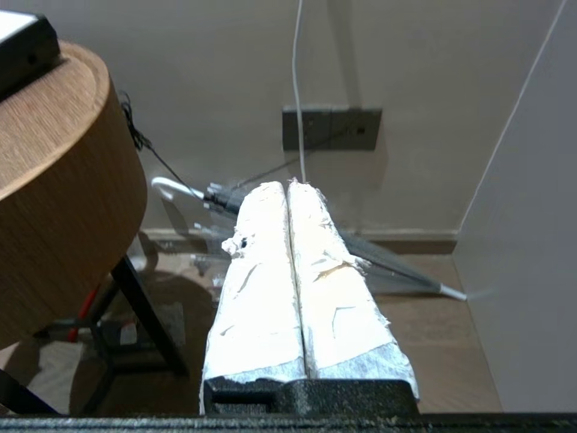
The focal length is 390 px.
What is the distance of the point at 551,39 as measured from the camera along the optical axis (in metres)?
0.591

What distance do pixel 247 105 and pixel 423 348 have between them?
60.2 cm

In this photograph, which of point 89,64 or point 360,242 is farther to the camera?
point 360,242

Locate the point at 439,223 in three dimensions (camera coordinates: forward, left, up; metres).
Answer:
(0.917, -0.340, -0.016)

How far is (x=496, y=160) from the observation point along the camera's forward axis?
753 mm

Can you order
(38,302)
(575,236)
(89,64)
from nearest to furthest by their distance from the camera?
(38,302) < (89,64) < (575,236)

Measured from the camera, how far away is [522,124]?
0.669 m

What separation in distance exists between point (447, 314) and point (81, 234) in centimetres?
77.1

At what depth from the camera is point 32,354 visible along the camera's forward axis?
79.9 centimetres

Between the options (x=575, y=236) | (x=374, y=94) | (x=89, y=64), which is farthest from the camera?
(x=374, y=94)

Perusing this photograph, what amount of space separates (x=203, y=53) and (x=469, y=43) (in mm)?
409

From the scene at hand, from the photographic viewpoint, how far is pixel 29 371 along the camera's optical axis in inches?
30.54

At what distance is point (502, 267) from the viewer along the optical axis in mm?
742

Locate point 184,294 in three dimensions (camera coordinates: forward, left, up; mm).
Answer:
(934, 258, -193)

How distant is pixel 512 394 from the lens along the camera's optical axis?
0.711 m

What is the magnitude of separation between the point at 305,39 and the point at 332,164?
0.261 m

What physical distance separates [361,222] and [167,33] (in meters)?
0.572

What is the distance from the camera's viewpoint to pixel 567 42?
21.99 inches

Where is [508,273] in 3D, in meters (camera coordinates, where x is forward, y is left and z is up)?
(0.719, -0.387, -0.102)

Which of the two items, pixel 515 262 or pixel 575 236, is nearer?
pixel 575 236

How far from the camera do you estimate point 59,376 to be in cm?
77.1

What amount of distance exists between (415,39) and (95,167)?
0.499 meters

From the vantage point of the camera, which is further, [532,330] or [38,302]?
[532,330]
